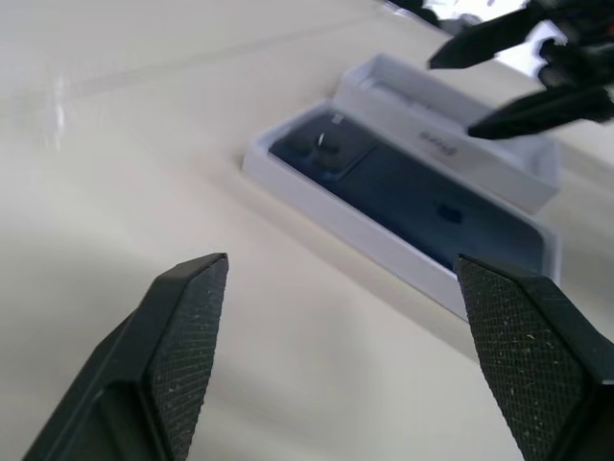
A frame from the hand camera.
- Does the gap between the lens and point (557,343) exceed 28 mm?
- Yes
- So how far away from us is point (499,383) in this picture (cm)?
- About 7.9 cm.
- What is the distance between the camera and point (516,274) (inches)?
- Roughly 3.1 in.
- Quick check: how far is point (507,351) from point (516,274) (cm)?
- roughly 1.6 cm
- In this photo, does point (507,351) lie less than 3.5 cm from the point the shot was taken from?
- No
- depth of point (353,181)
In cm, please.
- Roughly 21.4 cm from the viewpoint.
